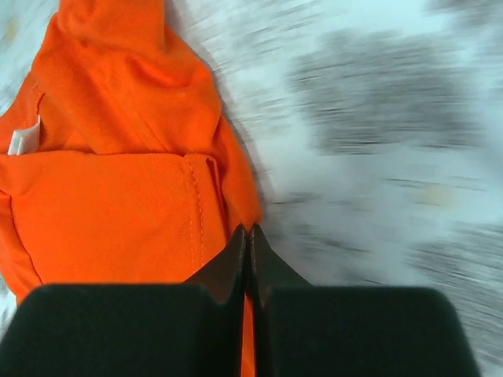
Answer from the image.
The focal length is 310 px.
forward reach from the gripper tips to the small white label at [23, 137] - 9 cm
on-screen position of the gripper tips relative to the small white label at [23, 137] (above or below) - below
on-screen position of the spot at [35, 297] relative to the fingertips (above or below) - below
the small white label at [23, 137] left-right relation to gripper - left
